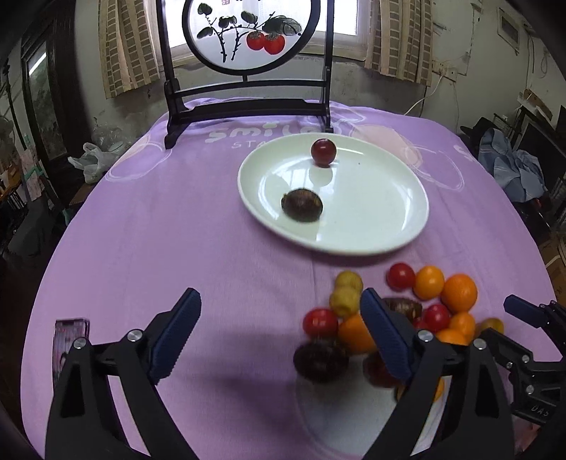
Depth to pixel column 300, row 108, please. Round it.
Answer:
Roughly 41cm.
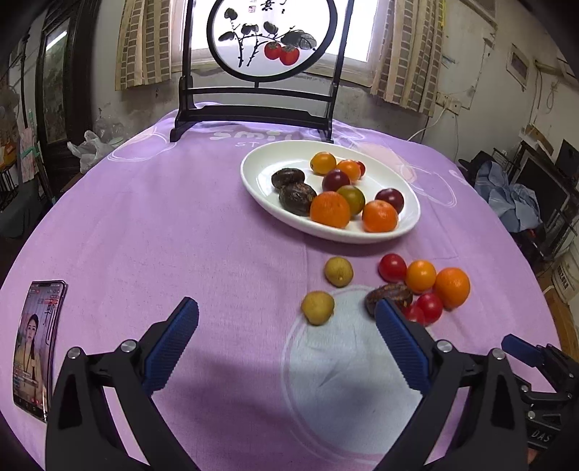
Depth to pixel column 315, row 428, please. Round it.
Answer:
Roughly 11cm.
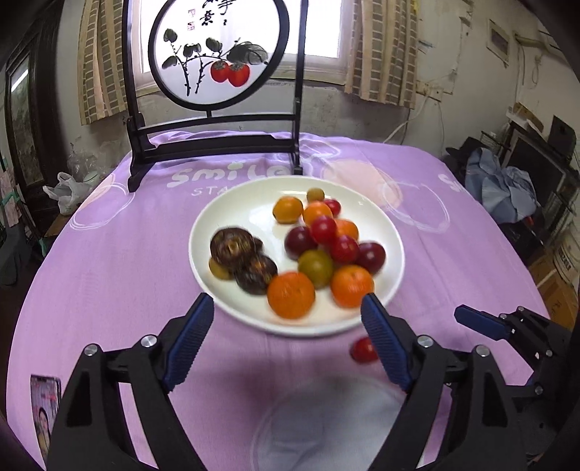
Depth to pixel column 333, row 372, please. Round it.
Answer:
Roughly 17cm.
